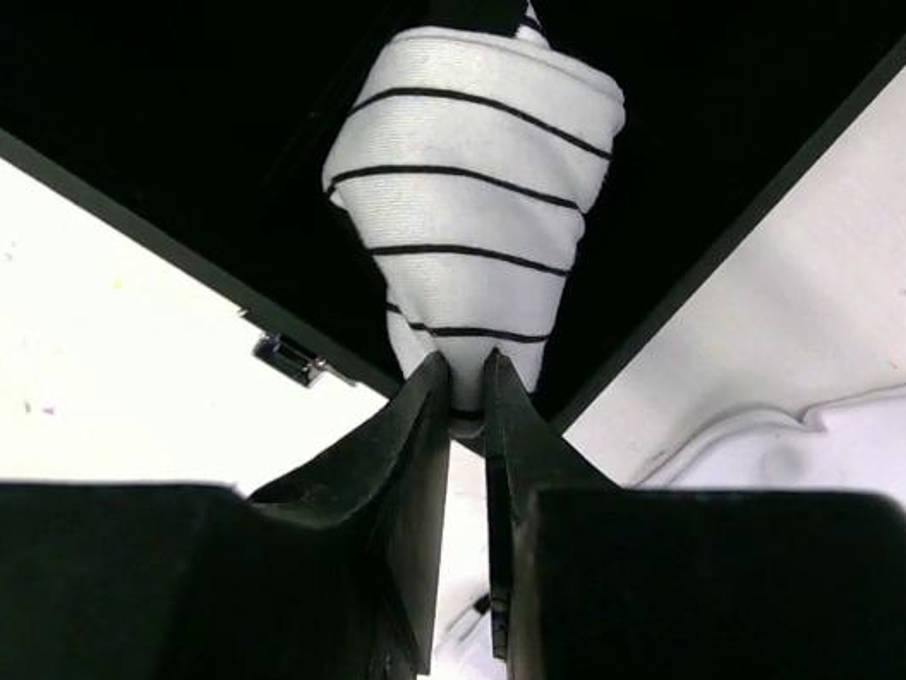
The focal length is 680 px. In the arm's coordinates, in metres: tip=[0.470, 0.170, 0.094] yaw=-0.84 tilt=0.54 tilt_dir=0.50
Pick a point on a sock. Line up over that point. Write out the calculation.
Sock: at (469, 158)
Going straight down, the gripper lands at: (468, 368)
Error right in the image: about 0.001 m
Error up in the image: about 0.046 m
Image right, in the arm's axes = (cos(yaw), sin(yaw)) = (cos(-0.84), sin(-0.84)) = (0.667, -0.745)
Image up, in the arm's axes = (-sin(yaw), cos(yaw)) = (0.745, 0.667)
Move = error right * image right + error up * image up = 0.001 * (0.667, -0.745) + 0.046 * (0.745, 0.667) = (0.035, 0.030) m
Target = tip + move = (0.470, 0.170) + (0.035, 0.030) = (0.505, 0.200) m
Distance to move = sqrt(0.035^2 + 0.030^2) = 0.046 m
Lined up before the move (within 0.02 m)? 0.046 >= 0.02, so no
